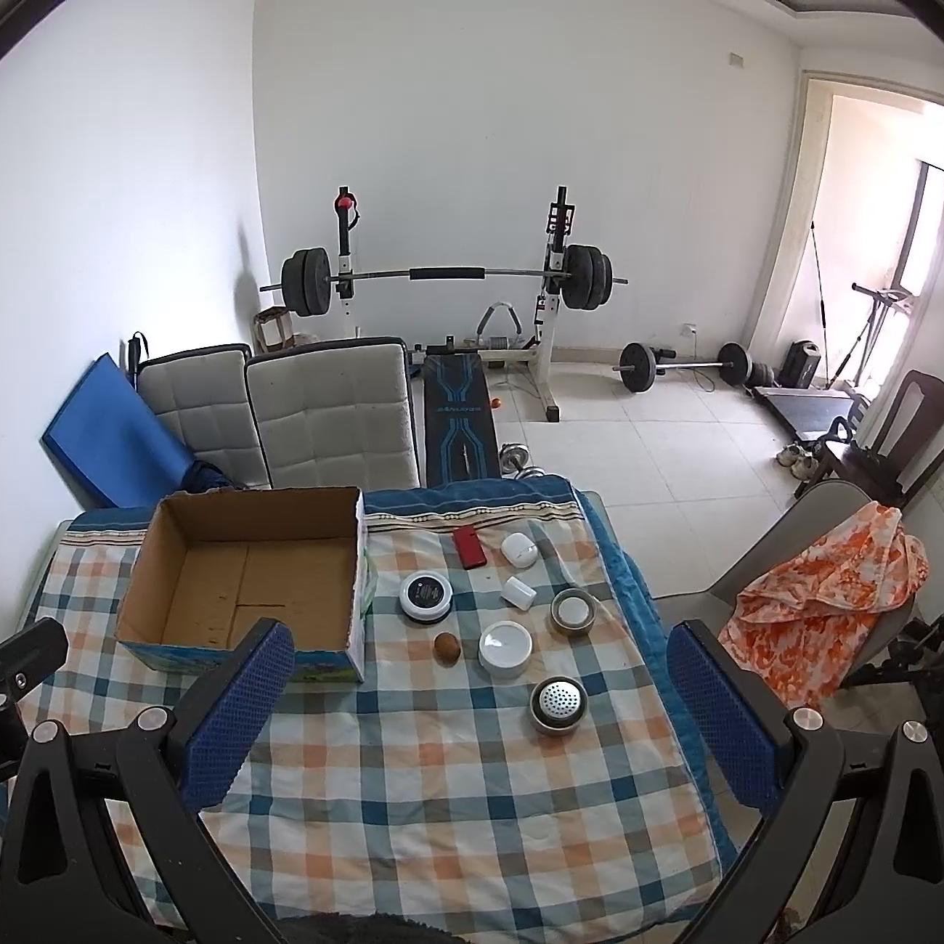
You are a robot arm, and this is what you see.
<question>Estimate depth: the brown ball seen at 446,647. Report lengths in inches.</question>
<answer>The brown ball seen at 446,647 sits about 21.5 in away.</answer>
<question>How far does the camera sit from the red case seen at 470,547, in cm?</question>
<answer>67.2 cm, roughly.</answer>
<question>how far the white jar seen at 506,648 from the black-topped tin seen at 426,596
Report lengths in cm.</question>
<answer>About 13.3 cm.</answer>
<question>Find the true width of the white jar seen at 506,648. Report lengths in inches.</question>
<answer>About 2.7 in across.</answer>
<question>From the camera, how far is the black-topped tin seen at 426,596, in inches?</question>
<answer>The camera is 23.4 in from the black-topped tin seen at 426,596.</answer>
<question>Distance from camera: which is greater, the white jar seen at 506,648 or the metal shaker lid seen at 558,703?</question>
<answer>I think the white jar.</answer>
